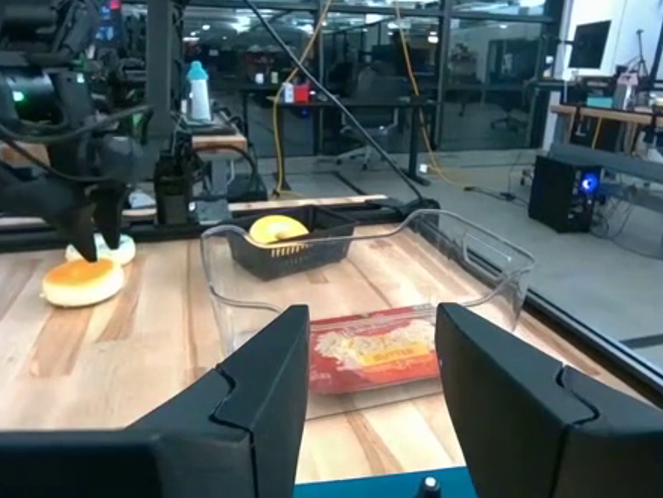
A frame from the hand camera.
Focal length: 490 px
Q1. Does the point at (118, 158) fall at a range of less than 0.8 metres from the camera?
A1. yep

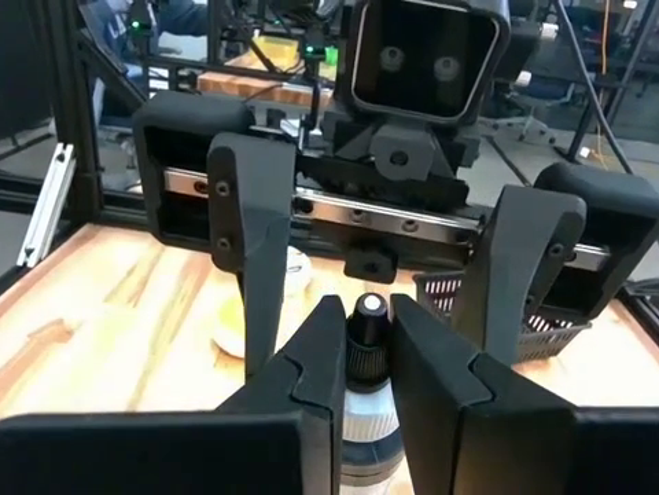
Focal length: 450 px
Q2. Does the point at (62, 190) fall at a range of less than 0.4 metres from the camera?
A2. nope

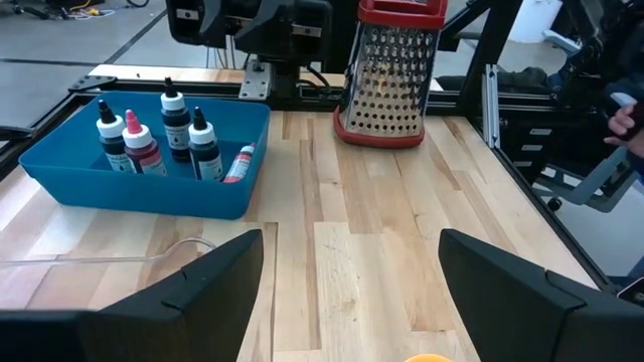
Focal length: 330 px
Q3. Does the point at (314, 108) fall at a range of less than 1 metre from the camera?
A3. yep

